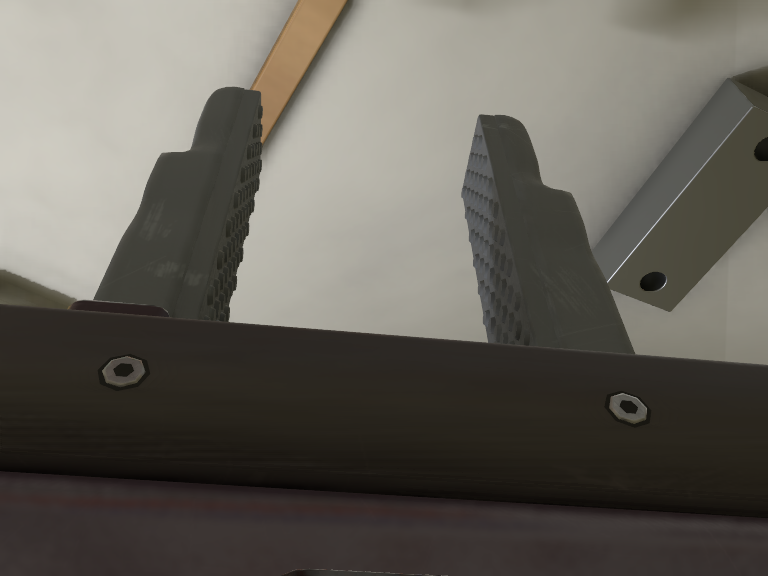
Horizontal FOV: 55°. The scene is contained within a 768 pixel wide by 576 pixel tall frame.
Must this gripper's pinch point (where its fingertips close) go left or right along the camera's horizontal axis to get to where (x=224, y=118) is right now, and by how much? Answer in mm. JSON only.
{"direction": "left", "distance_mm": 26}

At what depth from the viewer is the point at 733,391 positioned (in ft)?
0.259

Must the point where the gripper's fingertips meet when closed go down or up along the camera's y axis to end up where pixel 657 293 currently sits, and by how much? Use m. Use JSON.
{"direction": "down", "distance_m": 0.033}

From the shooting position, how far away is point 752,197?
20.6cm

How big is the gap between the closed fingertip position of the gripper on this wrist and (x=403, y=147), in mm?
56

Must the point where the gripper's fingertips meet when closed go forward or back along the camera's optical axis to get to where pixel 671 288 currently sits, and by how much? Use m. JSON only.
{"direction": "forward", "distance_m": 0.066}

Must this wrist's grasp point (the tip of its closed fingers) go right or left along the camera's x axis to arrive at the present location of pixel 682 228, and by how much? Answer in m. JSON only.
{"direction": "right", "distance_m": 0.090}

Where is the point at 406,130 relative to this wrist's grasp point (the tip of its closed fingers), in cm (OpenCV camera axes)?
(1.0, -1.4, 5.1)

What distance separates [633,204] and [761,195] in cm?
3.5

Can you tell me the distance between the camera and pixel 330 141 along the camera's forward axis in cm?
21.4

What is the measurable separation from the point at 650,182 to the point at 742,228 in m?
0.029

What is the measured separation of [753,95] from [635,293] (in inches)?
2.56

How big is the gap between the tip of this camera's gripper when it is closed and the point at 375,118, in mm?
52

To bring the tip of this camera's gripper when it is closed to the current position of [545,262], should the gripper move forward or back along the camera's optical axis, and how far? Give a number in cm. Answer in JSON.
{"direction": "back", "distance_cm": 4.6}

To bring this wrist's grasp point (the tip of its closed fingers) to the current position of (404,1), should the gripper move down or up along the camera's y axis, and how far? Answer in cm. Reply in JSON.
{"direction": "up", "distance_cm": 4.2}

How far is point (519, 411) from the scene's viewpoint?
2.88 inches

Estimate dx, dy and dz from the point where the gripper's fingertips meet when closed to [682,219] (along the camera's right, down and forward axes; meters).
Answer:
(0.089, 0.012, 0.050)

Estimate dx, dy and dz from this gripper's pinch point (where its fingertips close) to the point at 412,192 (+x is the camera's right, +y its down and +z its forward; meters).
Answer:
(0.013, 0.002, 0.065)

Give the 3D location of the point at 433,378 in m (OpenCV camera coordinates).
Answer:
(0.005, 0.009, 0.075)

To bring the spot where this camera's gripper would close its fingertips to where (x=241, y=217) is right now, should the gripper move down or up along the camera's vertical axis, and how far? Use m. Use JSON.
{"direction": "down", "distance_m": 0.019}
